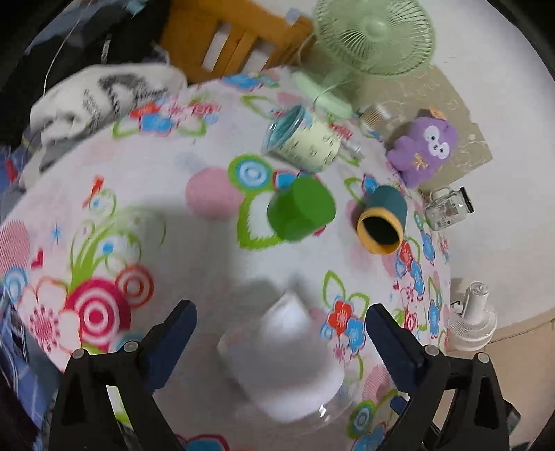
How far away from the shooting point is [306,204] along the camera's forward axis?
0.182 m

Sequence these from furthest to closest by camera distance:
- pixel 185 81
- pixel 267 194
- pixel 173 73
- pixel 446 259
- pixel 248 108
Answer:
pixel 446 259, pixel 185 81, pixel 173 73, pixel 248 108, pixel 267 194

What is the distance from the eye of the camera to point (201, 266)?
16.0 centimetres

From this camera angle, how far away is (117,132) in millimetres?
161

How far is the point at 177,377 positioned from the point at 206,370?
0.080 ft

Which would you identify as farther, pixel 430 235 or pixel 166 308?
pixel 430 235

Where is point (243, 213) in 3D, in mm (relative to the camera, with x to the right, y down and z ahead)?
(-32, -12, 200)

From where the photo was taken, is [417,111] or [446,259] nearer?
[417,111]

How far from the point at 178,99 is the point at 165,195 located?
5.81 inches

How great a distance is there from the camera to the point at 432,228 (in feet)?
1.553

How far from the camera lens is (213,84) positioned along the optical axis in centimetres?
26.5

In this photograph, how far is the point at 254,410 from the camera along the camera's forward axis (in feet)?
0.409

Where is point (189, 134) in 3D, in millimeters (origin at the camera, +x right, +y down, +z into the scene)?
(-96, -100, 205)

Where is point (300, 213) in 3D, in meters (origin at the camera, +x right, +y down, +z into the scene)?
(0.019, -0.010, 0.179)

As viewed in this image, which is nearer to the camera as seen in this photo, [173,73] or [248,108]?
[248,108]

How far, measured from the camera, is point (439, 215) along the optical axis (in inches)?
17.60

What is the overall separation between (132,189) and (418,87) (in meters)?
0.637

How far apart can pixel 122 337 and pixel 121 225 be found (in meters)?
0.085

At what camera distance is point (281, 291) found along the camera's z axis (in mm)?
187

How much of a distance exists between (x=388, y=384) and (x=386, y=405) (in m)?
0.035

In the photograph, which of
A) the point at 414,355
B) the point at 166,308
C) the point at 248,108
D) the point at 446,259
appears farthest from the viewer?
the point at 446,259

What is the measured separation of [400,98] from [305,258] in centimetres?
52.8

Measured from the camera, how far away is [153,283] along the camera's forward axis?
13.5 centimetres
